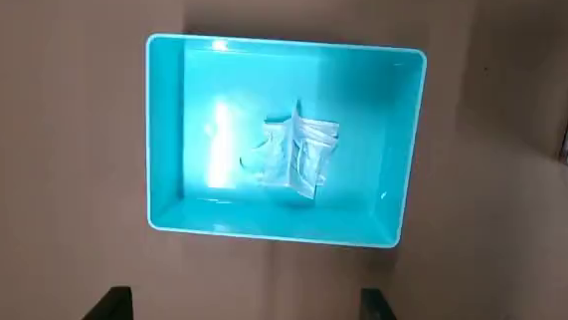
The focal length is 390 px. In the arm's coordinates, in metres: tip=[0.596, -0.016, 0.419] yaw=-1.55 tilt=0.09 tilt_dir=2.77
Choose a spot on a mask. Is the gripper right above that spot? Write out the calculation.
Mask: pixel (292, 154)
Going straight down, the gripper lands at: (278, 144)
Error right in the image ≈ 0.022 m
Error up in the image ≈ -0.013 m
Image right, in the arm's axes = (cos(yaw), sin(yaw)) = (cos(-1.55), sin(-1.55)) = (0.021, -1.000)
Image up, in the arm's axes = (-sin(yaw), cos(yaw)) = (1.000, 0.021)
Move = error right * image right + error up * image up = 0.022 * (0.021, -1.000) + (-0.013) * (1.000, 0.021) = (-0.013, -0.022) m
Target = tip + move = (0.596, -0.016) + (-0.013, -0.022) = (0.583, -0.038) m
Length of the move = sqrt((-0.013)^2 + (-0.022)^2) = 0.026 m
Lined up (within 0.02 m)? 0.026 >= 0.02, so no
